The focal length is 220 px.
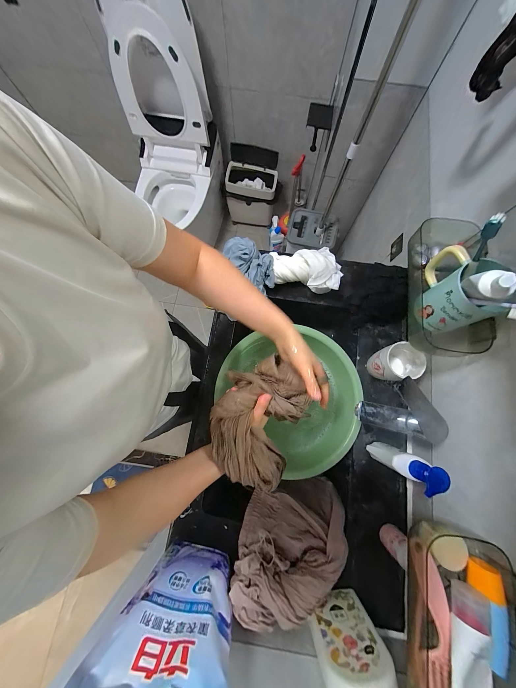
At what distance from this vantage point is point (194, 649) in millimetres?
305

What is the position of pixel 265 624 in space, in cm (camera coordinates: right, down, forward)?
(1.4, 48.9, 38.8)

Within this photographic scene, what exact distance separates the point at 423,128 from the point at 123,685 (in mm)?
1405

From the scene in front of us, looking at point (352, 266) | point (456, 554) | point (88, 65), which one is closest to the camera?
point (456, 554)

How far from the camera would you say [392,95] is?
0.719m

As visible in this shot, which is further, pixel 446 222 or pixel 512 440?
pixel 446 222

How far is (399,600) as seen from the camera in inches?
17.45

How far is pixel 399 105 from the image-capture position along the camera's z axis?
0.726m

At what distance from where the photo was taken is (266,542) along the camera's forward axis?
0.429m

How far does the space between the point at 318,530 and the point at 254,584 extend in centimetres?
15.1

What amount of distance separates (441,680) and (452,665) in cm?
4.7

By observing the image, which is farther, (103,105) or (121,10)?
(103,105)

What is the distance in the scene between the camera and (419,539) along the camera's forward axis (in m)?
0.327

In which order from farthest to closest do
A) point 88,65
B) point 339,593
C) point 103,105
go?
point 103,105 > point 88,65 > point 339,593

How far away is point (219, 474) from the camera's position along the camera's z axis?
0.362 m

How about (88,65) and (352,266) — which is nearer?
(352,266)

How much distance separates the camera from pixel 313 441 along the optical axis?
0.585m

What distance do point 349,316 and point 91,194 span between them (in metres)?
0.544

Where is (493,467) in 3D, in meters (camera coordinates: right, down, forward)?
(0.365, 0.191, 0.344)

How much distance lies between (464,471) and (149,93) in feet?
5.887

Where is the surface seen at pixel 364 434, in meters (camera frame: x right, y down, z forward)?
(0.248, 0.210, 0.519)

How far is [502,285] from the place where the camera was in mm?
245

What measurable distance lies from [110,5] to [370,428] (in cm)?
170.0
